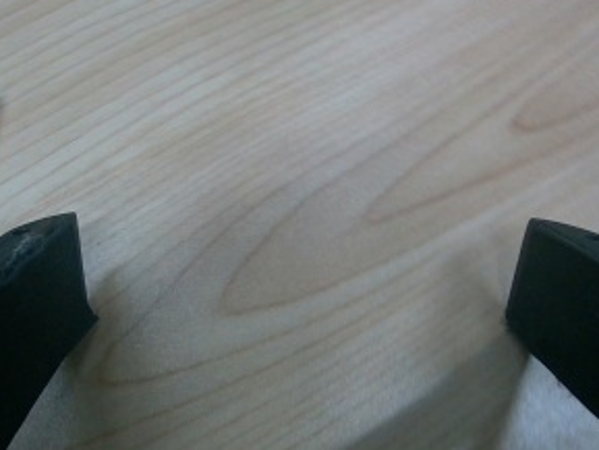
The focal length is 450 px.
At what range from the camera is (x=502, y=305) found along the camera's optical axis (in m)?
0.104

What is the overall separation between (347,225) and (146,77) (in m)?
0.069

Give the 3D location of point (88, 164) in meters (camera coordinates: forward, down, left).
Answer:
(0.109, -0.015, 0.054)

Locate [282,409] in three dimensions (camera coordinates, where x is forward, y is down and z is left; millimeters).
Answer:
(91, 37, 4)

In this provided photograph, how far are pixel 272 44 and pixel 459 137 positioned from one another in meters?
0.058

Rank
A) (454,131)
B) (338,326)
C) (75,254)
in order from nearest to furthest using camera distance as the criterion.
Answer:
(75,254), (338,326), (454,131)

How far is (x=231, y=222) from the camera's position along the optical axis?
4.16 inches

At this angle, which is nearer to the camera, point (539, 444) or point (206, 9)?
point (539, 444)

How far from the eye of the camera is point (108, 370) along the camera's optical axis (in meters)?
0.090

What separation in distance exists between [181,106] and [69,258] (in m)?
0.057

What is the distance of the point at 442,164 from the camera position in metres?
0.118

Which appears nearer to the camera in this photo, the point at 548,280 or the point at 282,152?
the point at 548,280

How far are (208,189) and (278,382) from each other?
4.8cm

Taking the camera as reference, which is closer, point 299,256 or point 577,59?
point 299,256

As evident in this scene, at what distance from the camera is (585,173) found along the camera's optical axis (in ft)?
0.394

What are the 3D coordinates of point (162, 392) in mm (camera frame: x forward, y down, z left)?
(90, 34, 28)

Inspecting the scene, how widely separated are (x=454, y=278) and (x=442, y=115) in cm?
4.6

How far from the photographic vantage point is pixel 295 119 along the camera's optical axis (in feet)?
0.392

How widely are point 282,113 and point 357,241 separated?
4.0cm

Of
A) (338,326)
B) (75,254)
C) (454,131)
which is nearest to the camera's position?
(75,254)

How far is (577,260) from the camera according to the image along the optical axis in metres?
0.076

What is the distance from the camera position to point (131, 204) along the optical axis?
10.6 centimetres

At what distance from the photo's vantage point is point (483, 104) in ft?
0.415
